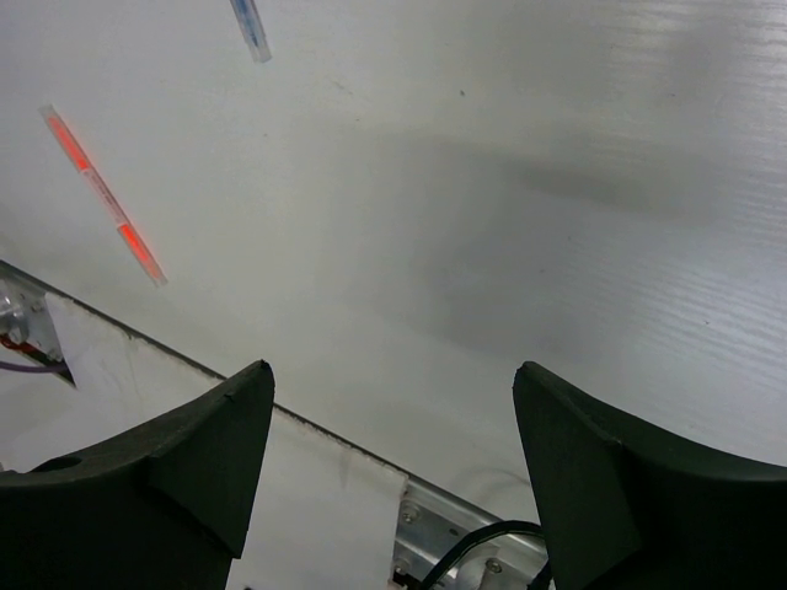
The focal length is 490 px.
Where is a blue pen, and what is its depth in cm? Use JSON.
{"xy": [249, 27], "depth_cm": 24.2}
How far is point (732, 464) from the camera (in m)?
0.07
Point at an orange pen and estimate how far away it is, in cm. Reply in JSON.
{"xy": [105, 198], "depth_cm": 36.1}
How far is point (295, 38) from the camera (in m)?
0.23
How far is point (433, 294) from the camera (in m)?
0.26
